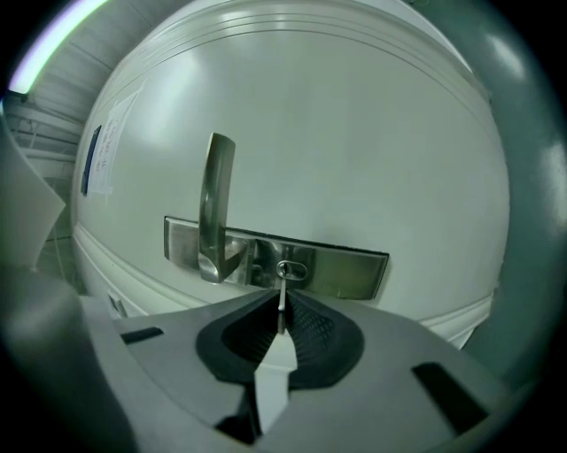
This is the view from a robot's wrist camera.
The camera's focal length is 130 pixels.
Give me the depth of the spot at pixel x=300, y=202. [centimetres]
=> 15.5 cm
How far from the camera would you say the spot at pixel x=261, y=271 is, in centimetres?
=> 15.6 cm
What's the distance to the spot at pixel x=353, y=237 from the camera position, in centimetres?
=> 15.4 cm
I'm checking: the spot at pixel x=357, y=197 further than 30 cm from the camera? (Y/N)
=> N
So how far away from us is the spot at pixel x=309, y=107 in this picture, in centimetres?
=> 14.3 cm
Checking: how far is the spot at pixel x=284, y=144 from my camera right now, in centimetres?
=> 15.0 cm
